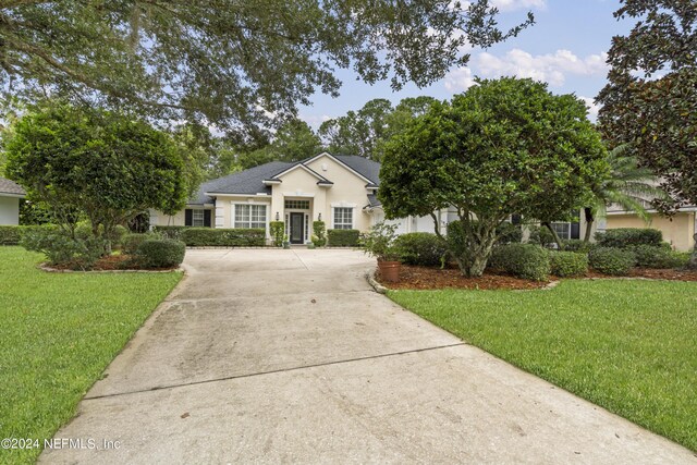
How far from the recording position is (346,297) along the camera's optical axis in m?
6.61

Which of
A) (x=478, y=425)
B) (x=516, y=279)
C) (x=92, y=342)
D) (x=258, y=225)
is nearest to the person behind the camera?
(x=478, y=425)

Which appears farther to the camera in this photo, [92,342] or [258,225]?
[258,225]

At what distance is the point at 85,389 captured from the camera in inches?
116

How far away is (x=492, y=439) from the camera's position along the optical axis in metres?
2.36

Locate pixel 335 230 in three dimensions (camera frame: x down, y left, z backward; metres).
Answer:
(-0.13, 0.73, -19.98)

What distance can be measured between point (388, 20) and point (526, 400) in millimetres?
5334

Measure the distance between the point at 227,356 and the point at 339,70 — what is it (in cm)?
547

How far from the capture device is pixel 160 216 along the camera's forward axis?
67.7 feet

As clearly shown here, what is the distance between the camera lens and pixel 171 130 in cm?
855

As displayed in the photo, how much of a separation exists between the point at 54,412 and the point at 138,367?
0.97m

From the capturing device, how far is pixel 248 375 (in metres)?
3.34

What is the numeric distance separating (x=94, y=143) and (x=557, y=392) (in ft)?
32.5

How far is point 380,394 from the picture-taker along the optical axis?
116 inches

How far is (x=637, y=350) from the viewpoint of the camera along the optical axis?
3.89 meters

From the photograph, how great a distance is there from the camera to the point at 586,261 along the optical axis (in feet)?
29.6

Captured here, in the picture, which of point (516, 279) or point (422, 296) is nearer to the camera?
point (422, 296)

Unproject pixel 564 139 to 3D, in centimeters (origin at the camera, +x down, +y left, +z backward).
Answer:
(-183, -428, -681)

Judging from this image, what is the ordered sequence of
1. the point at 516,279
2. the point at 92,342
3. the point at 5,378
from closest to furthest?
the point at 5,378 → the point at 92,342 → the point at 516,279

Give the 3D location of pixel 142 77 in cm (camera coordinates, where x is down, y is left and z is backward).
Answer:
(-306, 409, -681)

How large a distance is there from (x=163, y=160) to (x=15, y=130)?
10.8 ft

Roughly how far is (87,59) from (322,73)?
4.79m

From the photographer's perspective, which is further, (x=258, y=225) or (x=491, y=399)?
(x=258, y=225)
